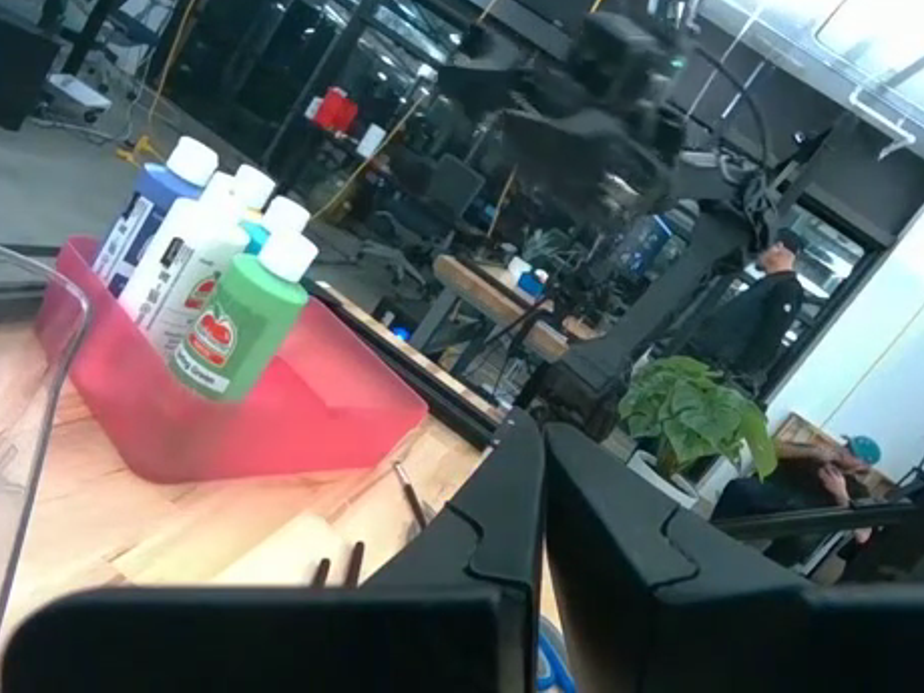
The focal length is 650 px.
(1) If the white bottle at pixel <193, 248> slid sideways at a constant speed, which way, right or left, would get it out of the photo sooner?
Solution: left
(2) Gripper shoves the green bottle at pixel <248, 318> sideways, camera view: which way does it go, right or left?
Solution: left
